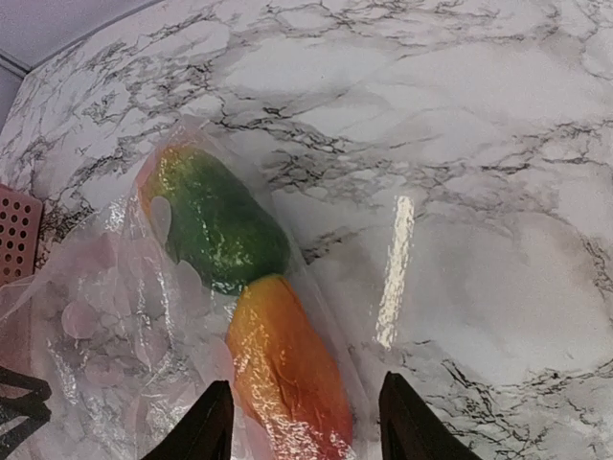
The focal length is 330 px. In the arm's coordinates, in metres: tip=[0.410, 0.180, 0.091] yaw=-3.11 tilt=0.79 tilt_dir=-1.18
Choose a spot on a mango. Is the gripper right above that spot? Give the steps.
Mango: at (288, 383)
Going straight down, the gripper lands at: (341, 367)
Error right in the picture ≈ -0.017 m
Error up in the picture ≈ -0.004 m
Picture right, in the arm's axes = (cos(yaw), sin(yaw)) = (cos(-3.11), sin(-3.11)) = (-1.000, -0.032)
Picture up, in the arm's axes = (-sin(yaw), cos(yaw)) = (0.032, -1.000)
Move = error right × picture right + error up × picture up = -0.017 × (-1.000, -0.032) + (-0.004) × (0.032, -1.000) = (0.017, 0.005) m
Target = tip + move = (0.410, 0.180) + (0.017, 0.005) = (0.427, 0.185) m
Length of the move = √(0.017² + 0.005²) = 0.018 m
Lined up (within 0.02 m)? 0.018 < 0.02, so yes
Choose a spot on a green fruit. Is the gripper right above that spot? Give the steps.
Green fruit: at (222, 232)
Going straight down, the gripper lands at: (341, 367)
Error right in the picture ≈ -0.048 m
Error up in the picture ≈ 0.062 m
Picture right, in the arm's axes = (cos(yaw), sin(yaw)) = (cos(-3.11), sin(-3.11)) = (-1.000, -0.032)
Picture up, in the arm's axes = (-sin(yaw), cos(yaw)) = (0.032, -1.000)
Move = error right × picture right + error up × picture up = -0.048 × (-1.000, -0.032) + 0.062 × (0.032, -1.000) = (0.050, -0.060) m
Target = tip + move = (0.410, 0.180) + (0.050, -0.060) = (0.460, 0.120) m
Length of the move = √(0.050² + (-0.060)²) = 0.078 m
Lined up (within 0.02 m)? 0.078 ≥ 0.02, so no
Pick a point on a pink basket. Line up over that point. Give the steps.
Pink basket: at (20, 210)
Going straight down, the gripper lands at: (341, 367)
Error right in the picture ≈ -0.354 m
Error up in the picture ≈ 0.120 m
Picture right, in the arm's axes = (cos(yaw), sin(yaw)) = (cos(-3.11), sin(-3.11)) = (-1.000, -0.032)
Picture up, in the arm's axes = (-sin(yaw), cos(yaw)) = (0.032, -1.000)
Move = error right × picture right + error up × picture up = -0.354 × (-1.000, -0.032) + 0.120 × (0.032, -1.000) = (0.358, -0.109) m
Target = tip + move = (0.410, 0.180) + (0.358, -0.109) = (0.768, 0.071) m
Length of the move = √(0.358² + (-0.109)²) = 0.374 m
Lined up already (within 0.02 m)? 0.374 ≥ 0.02, so no
